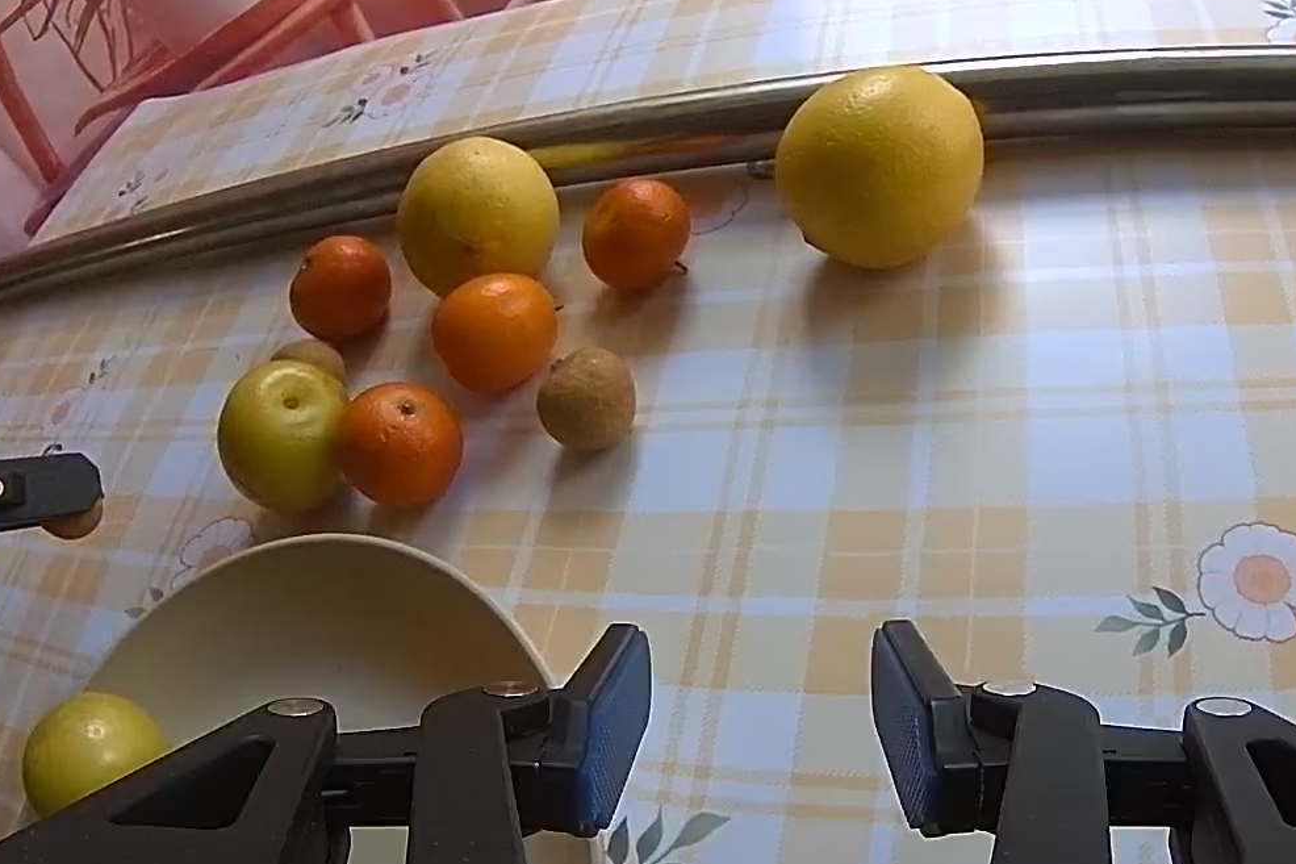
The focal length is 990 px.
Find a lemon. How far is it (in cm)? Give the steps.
Pixel: (882, 150)
Endpoints: (774, 167), (982, 167)
Apparent size = 982 - 774 = 208 px
Physical size ~ 5.9 cm
Distance = focal length * physical size / apparent size = 990 * 5.9 / 208 = 28.1 cm
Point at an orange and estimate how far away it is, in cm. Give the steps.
Pixel: (494, 329)
Endpoints: (443, 363), (551, 298)
Apparent size = sqrt((551 - 443)**2 + (363 - 298)**2) = 126 px
Physical size ~ 3.9 cm
Distance = focal length * physical size / apparent size = 990 * 3.9 / 126 = 30.6 cm
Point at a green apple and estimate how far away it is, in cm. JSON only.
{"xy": [276, 424], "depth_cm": 26.8}
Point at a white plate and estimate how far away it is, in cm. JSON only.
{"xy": [371, 625], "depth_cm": 24.7}
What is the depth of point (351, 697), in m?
0.24
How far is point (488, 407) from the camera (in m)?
0.30
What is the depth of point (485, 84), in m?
0.44
